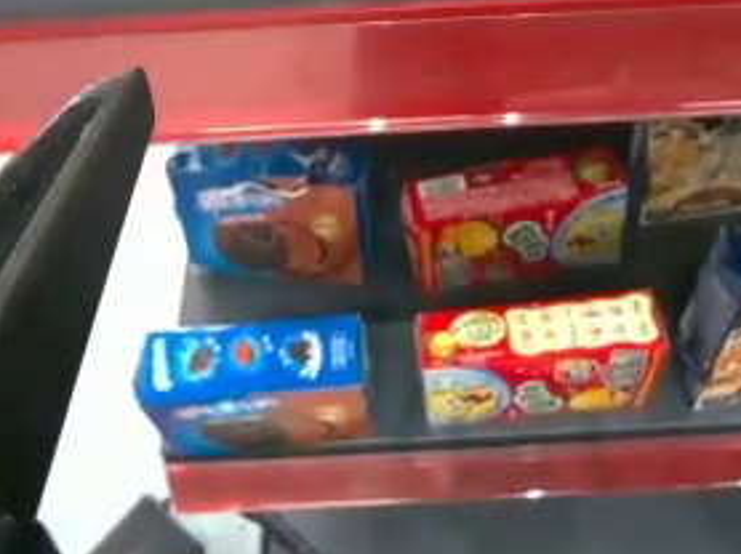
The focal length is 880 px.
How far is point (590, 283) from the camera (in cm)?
66.5
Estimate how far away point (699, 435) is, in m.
0.589
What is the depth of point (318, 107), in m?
0.284
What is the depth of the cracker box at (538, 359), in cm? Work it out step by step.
Actual size ≈ 15.2 cm
Edge pixels: (422, 371), (666, 346)
Apparent size = √((666 − 422)² + (371 − 346)²) = 245 px
Depth = focal length × actual size ÷ apparent size = 880 × 15.2 ÷ 245 = 54.6 cm
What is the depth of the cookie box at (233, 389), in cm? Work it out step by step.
Actual size ≈ 13.5 cm
Edge pixels: (140, 397), (363, 379)
Apparent size = √((363 − 140)² + (397 − 379)²) = 224 px
Depth = focal length × actual size ÷ apparent size = 880 × 13.5 ÷ 224 = 53.0 cm
